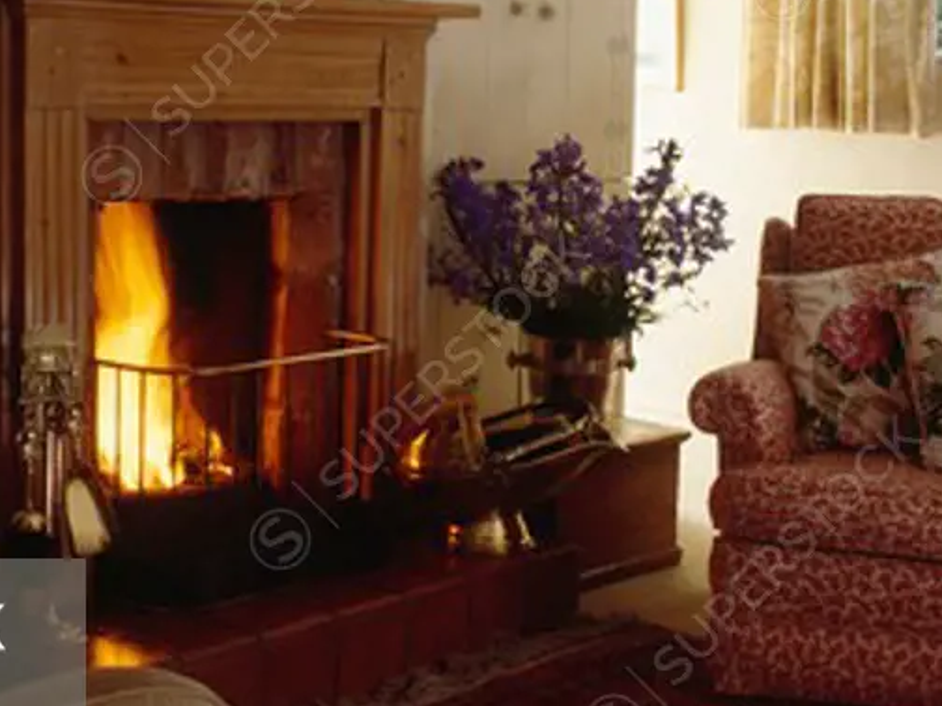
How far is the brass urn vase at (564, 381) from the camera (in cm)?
408.6
